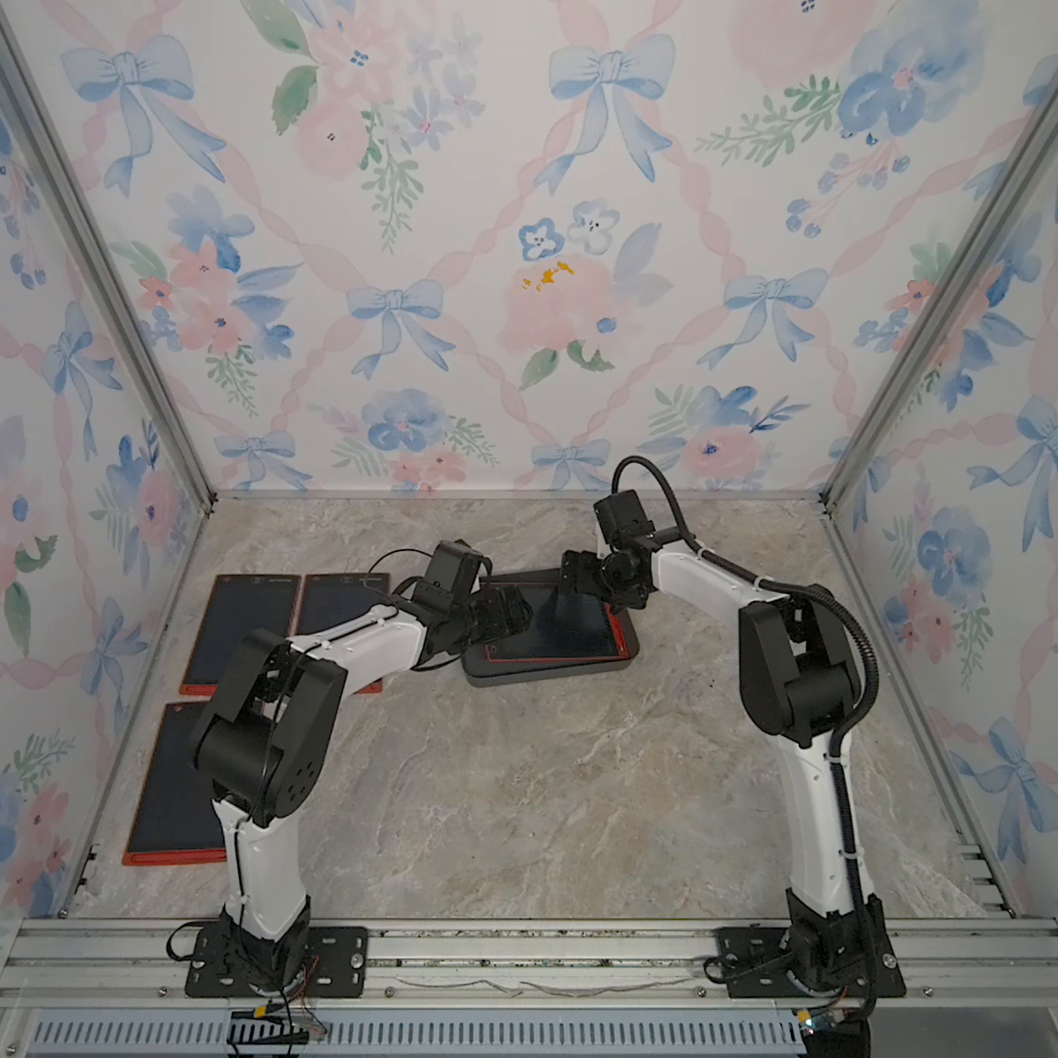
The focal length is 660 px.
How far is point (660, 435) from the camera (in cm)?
117.0
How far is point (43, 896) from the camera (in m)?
0.820
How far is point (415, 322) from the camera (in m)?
1.005
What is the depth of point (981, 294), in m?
0.909
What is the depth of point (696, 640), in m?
1.036
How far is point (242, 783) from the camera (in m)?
0.508
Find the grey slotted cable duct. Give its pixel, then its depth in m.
(41, 1030), 0.720 m
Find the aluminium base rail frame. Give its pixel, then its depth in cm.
(416, 967), 76.7 cm
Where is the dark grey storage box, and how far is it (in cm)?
(473, 664), 99.0 cm
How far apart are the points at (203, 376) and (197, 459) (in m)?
0.187
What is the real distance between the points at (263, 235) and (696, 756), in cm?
93.2
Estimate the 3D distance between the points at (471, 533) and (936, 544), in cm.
73.0
